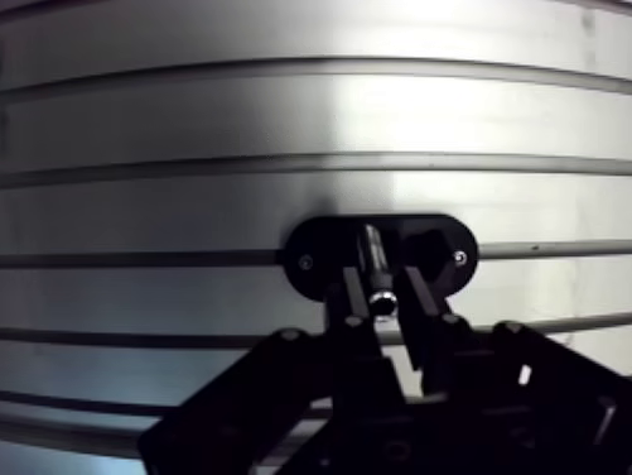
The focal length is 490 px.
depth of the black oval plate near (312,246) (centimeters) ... 24.7
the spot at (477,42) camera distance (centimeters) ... 23.3
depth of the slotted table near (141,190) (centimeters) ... 24.8
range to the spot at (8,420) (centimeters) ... 28.2
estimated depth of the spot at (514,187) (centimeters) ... 25.4
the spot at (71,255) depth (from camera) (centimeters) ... 26.0
